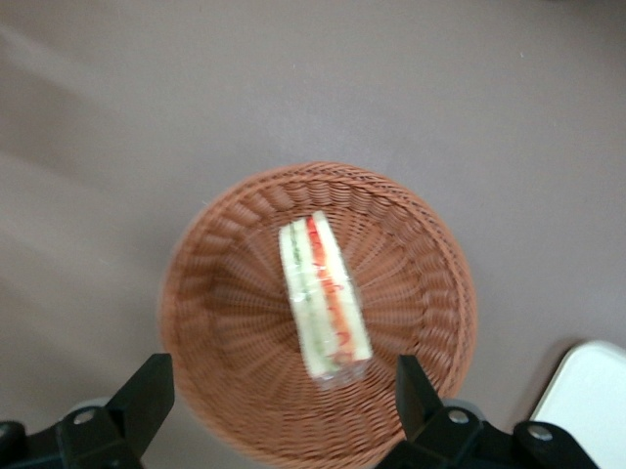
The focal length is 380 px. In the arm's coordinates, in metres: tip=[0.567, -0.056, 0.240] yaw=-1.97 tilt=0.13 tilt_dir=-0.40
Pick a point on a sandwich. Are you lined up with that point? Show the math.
Sandwich: pixel (323, 293)
Spot straight below the gripper: (300, 296)
Offset right in the image ≈ 0.019 m
Offset up in the image ≈ 0.003 m
Image right, in the arm's axes = (cos(yaw), sin(yaw)) = (cos(-1.97), sin(-1.97)) = (-0.389, -0.921)
Image up, in the arm's axes = (-sin(yaw), cos(yaw)) = (0.921, -0.389)
Move = offset right * image right + offset up * image up = 0.019 * (-0.389, -0.921) + 0.003 * (0.921, -0.389) = (-0.005, -0.019) m
New position = tip + move = (0.567, -0.056) + (-0.005, -0.019) = (0.562, -0.075) m
Distance to move = sqrt((-0.005)^2 + (-0.019)^2) = 0.01965 m
Lined up (within 0.02 m)? 0.01965 < 0.02, so yes
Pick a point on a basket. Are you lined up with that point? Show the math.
Basket: pixel (225, 293)
Spot straight below the gripper: (300, 296)
Offset right in the image ≈ -0.080 m
Offset up in the image ≈ -0.012 m
Image right, in the arm's axes = (cos(yaw), sin(yaw)) = (cos(-1.97), sin(-1.97)) = (-0.389, -0.921)
Image up, in the arm's axes = (-sin(yaw), cos(yaw)) = (0.921, -0.389)
Move = offset right * image right + offset up * image up = -0.080 * (-0.389, -0.921) + (-0.012) * (0.921, -0.389) = (0.020, 0.078) m
New position = tip + move = (0.567, -0.056) + (0.020, 0.078) = (0.587, 0.022) m
Distance to move = sqrt(0.020^2 + 0.078^2) = 0.081 m
Lined up (within 0.02 m)? 0.081 >= 0.02, so no
